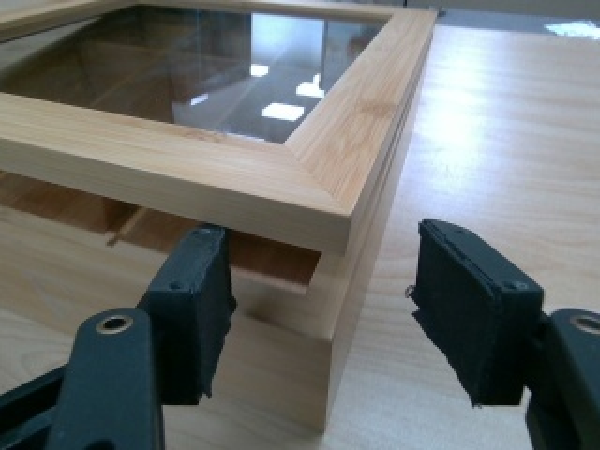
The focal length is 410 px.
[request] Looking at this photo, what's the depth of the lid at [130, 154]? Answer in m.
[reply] 0.093 metres
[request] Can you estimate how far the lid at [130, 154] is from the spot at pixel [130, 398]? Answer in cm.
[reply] 6.0 centimetres
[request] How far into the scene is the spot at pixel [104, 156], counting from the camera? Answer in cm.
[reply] 9.1 centimetres
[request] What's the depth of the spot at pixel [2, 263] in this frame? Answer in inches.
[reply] 6.7 inches
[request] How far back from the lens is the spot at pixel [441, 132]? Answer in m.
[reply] 0.310 metres
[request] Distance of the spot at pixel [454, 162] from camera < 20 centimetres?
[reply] nope
